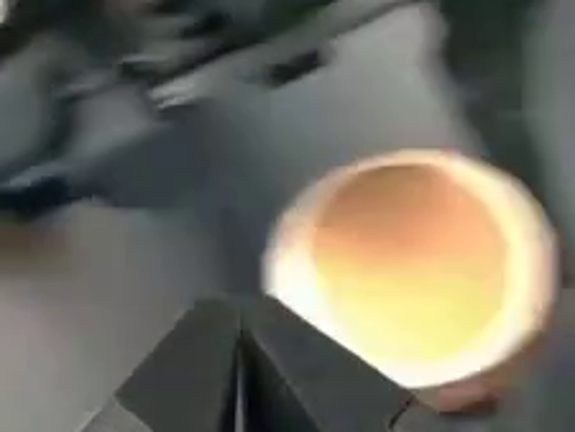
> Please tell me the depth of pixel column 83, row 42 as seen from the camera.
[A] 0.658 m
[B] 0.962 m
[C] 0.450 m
A
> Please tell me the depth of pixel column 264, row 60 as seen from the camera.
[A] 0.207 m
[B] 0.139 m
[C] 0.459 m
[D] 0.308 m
A
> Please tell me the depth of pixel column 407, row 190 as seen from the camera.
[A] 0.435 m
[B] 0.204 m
B
